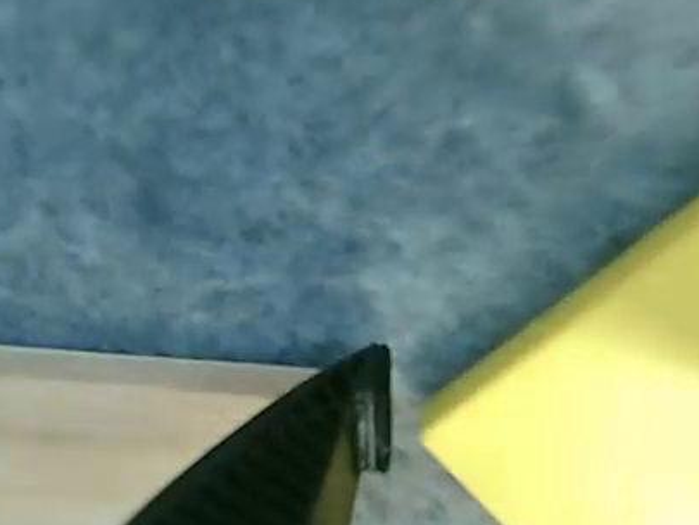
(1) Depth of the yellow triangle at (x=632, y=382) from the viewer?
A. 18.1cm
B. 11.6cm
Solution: B
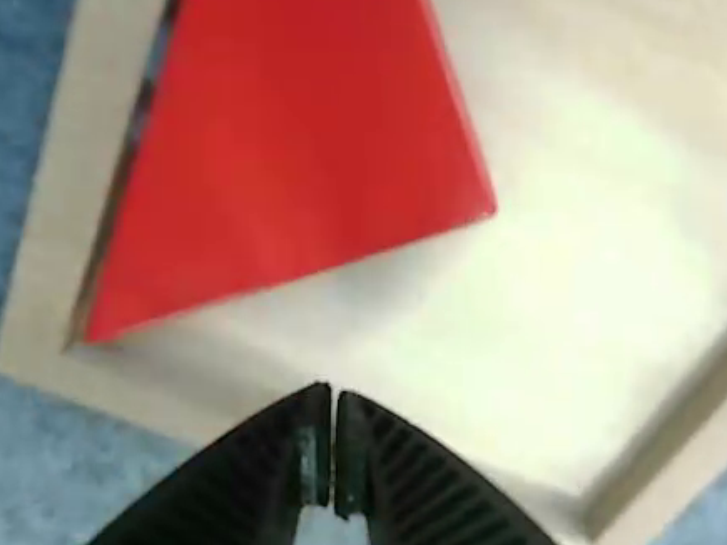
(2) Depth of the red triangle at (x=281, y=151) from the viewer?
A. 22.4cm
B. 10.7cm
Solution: B
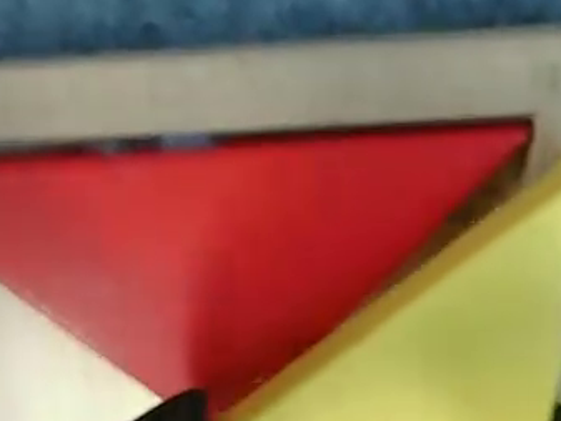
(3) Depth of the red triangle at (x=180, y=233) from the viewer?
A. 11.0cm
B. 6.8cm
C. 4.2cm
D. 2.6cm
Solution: A
